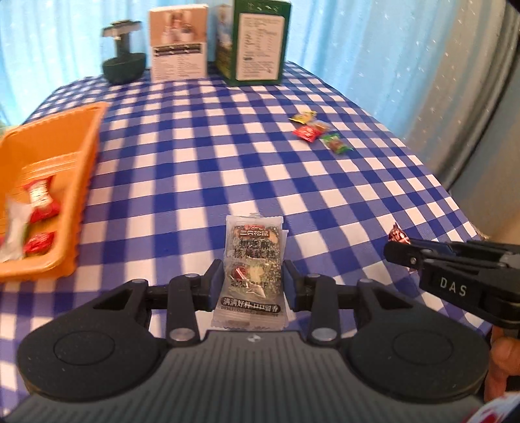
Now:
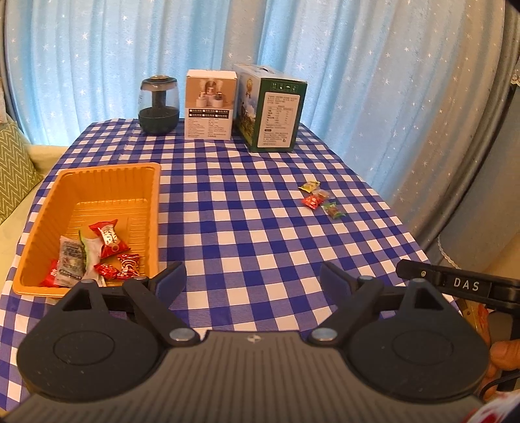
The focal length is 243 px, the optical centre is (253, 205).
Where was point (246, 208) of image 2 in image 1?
[219, 144]
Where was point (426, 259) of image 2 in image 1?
[457, 208]
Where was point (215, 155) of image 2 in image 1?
[185, 92]
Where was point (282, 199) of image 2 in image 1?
[268, 133]
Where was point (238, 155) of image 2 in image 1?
[213, 90]
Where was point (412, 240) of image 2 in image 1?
[437, 184]
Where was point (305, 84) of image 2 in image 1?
[288, 4]
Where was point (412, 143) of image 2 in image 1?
[418, 87]
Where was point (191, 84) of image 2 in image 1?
[155, 19]
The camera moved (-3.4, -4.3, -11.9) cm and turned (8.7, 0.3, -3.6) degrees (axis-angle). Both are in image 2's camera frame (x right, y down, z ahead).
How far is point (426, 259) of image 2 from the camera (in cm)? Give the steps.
Match in image 1: (457, 208)
Lens distortion: too large to triangulate
Depth by eye ≈ 41.4 cm
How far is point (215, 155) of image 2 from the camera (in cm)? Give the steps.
Match in image 1: (185, 92)
Lens distortion: too large to triangulate
Depth by eye ≈ 60.0 cm
